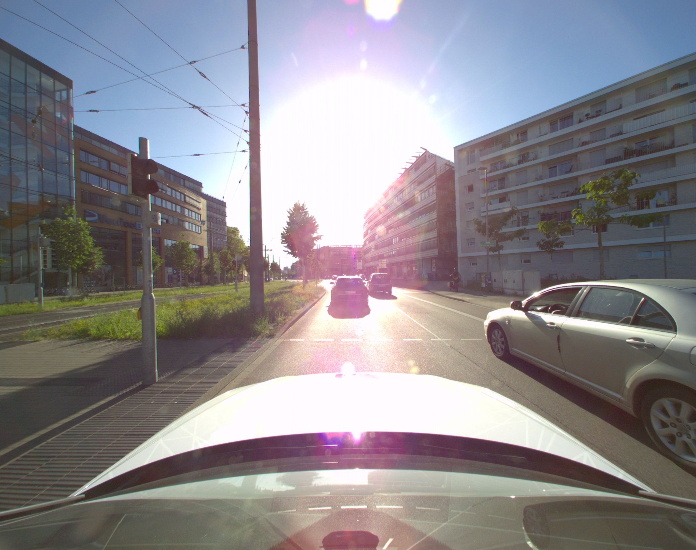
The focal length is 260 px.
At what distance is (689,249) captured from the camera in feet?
83.6

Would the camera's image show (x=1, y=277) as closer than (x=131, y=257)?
Yes

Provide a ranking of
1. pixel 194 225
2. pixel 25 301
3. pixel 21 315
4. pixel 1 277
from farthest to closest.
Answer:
1. pixel 194 225
2. pixel 1 277
3. pixel 25 301
4. pixel 21 315

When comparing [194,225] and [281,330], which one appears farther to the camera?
[194,225]

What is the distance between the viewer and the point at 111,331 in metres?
6.92

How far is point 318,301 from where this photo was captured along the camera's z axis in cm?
1463

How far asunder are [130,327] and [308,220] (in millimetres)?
12254

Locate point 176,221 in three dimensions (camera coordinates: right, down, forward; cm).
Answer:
(-4006, -1168, 5901)

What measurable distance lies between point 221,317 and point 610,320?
27.1ft

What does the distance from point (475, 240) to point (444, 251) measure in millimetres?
7471

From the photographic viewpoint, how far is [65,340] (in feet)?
22.0

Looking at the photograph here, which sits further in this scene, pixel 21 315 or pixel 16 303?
pixel 16 303

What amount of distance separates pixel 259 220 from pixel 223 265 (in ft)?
118

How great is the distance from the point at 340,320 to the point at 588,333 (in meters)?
6.79

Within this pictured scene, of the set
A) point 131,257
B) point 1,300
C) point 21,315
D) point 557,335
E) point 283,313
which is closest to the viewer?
point 557,335

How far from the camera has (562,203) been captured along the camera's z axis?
3253 cm

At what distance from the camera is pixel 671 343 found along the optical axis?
2.12 metres

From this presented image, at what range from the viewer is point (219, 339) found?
6.44 meters

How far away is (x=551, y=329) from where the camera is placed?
3405 mm

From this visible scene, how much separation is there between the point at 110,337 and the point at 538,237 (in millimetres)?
41395

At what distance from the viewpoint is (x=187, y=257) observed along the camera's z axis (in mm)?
30532

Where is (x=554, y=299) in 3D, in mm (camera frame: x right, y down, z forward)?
(2797, 348, 3611)

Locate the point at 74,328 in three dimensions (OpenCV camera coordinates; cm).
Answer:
(-840, 163, 786)
